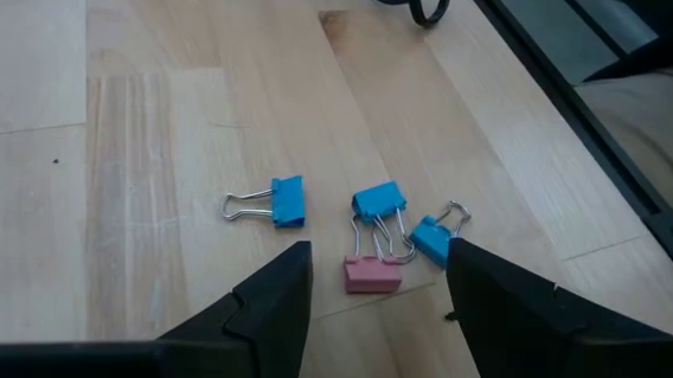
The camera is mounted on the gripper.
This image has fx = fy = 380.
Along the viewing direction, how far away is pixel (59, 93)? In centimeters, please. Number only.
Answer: 11.8
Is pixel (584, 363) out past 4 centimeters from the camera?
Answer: Yes
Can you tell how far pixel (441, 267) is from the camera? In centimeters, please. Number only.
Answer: 11.2
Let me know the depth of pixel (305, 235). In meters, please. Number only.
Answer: 0.109
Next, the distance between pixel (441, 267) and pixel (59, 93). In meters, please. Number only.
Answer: 0.127
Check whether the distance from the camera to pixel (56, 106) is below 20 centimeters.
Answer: Yes
